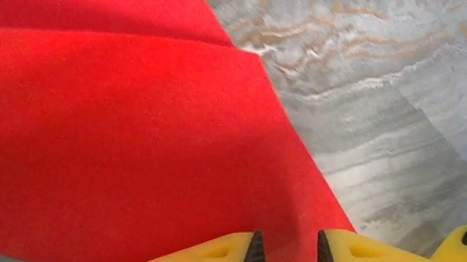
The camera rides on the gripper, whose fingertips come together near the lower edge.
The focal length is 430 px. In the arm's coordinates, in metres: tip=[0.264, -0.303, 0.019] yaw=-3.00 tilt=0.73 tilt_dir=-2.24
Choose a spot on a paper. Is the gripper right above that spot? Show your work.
Paper: at (93, 104)
Going straight down, the gripper lands at: (278, 248)
Offset right in the picture: about -0.040 m
Offset up in the picture: about 0.033 m
Picture right, in the arm's axes = (cos(yaw), sin(yaw)) = (cos(-3.00), sin(-3.00)) = (-0.990, -0.141)
Picture up, in the arm's axes = (-sin(yaw), cos(yaw)) = (0.141, -0.990)
Move = offset right * picture right + offset up * picture up = -0.040 * (-0.990, -0.141) + 0.033 * (0.141, -0.990) = (0.044, -0.027) m
New position = tip + move = (0.264, -0.303) + (0.044, -0.027) = (0.308, -0.330) m
Distance to move = sqrt(0.044^2 + (-0.027)^2) = 0.052 m
Lined up (within 0.02 m)? 0.052 >= 0.02, so no
